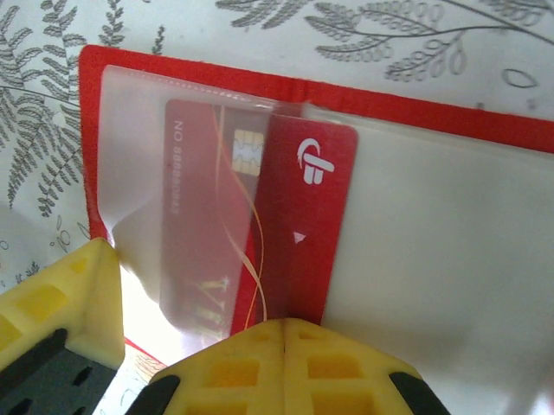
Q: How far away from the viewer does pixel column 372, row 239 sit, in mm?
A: Roughly 87 mm
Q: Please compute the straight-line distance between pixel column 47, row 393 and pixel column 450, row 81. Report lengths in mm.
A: Roughly 123 mm
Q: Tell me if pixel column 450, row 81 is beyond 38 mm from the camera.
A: Yes
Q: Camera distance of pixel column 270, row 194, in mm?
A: Roughly 94 mm
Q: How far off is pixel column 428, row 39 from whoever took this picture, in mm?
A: Roughly 74 mm
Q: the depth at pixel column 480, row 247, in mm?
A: Roughly 78 mm
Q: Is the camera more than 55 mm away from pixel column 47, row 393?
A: Yes
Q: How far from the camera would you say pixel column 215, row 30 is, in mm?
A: Roughly 94 mm
